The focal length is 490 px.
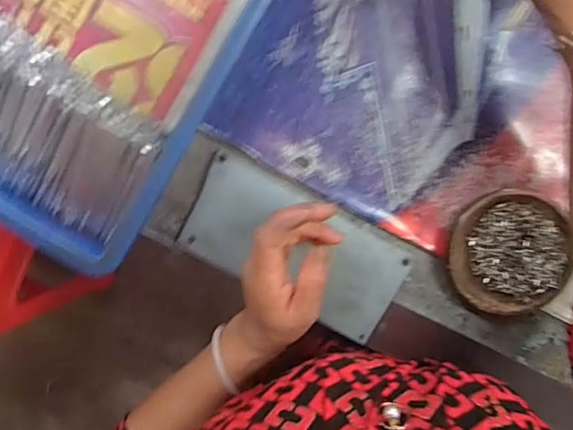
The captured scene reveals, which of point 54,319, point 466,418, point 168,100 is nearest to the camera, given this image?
point 466,418

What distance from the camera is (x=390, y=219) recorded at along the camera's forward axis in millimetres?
439

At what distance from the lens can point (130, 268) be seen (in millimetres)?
1108

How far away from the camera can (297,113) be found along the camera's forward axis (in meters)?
0.43

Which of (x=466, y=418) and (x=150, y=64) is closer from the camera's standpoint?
(x=466, y=418)

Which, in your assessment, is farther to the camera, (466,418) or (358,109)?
(358,109)

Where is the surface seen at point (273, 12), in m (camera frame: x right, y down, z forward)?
(-0.011, -0.174, 0.421)

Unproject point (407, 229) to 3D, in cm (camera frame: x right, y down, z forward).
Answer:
(10.8, 1.3, 43.8)

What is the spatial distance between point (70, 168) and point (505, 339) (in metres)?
0.41

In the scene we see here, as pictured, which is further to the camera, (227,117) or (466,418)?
(227,117)

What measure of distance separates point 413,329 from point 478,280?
0.422ft

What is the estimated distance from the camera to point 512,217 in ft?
1.43

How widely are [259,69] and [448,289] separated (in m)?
0.27

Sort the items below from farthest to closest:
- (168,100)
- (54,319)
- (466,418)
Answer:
(54,319), (168,100), (466,418)

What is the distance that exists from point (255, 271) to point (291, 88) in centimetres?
16.9

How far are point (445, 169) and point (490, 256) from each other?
0.289ft

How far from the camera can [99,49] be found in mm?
415

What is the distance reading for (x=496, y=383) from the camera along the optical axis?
34.7cm

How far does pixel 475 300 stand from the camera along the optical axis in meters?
0.44

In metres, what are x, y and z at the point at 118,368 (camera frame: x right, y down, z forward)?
(-0.375, 0.343, 1.091)

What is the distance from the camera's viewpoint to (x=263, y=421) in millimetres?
323

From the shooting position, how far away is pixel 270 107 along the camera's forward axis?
0.43 m

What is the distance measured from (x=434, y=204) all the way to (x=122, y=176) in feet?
0.89
